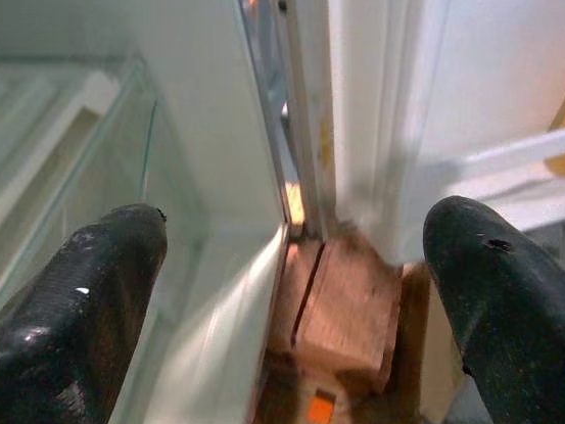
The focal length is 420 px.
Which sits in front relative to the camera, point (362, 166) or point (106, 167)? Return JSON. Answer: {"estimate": "point (106, 167)"}
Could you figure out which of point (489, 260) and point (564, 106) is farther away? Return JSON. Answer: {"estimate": "point (564, 106)"}
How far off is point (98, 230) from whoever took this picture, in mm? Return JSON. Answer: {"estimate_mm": 76}
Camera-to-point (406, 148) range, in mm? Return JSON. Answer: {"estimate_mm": 254}
